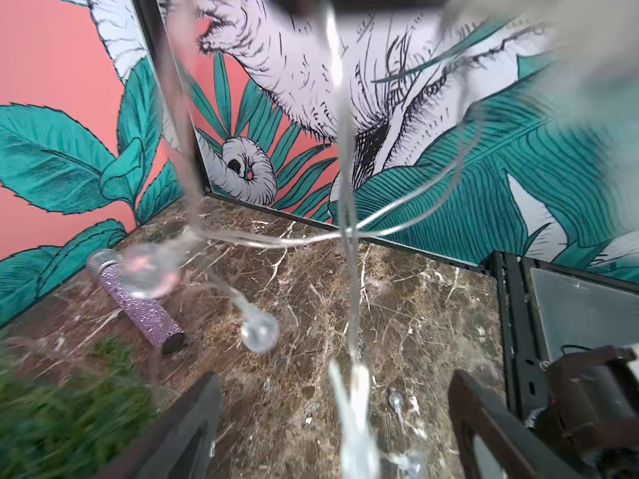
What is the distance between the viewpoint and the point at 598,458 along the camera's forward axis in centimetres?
21.5

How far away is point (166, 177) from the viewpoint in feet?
2.20

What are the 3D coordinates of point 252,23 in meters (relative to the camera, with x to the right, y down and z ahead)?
(-0.115, -0.350, 0.462)

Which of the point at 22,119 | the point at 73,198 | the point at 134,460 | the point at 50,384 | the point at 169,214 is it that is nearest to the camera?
the point at 134,460

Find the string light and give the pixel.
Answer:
(348,206)

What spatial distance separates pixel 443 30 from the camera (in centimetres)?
35.8

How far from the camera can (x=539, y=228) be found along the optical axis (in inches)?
18.28

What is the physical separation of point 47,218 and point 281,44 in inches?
19.37

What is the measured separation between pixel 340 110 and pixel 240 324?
0.38 metres

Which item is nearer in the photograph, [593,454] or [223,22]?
[593,454]

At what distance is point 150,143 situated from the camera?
613 millimetres

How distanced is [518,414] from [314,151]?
0.51 meters

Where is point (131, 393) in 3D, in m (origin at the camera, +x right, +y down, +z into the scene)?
(-0.237, 0.183, 0.358)

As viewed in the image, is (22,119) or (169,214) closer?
(22,119)

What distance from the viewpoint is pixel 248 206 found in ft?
2.21

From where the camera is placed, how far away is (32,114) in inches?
17.07

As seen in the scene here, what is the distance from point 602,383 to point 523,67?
14.21 inches

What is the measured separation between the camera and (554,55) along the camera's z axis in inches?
12.92
